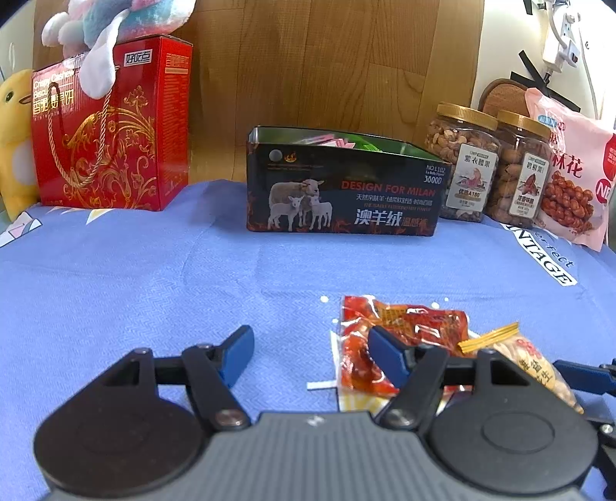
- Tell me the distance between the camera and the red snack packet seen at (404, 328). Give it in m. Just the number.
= 0.173
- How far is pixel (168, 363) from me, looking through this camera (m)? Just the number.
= 0.086
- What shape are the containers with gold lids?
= They are cylindrical jars.
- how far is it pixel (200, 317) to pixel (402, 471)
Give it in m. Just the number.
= 0.153
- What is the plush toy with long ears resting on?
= A red gift box
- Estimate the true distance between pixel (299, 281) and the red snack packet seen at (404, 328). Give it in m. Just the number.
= 0.081
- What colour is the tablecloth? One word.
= Blue
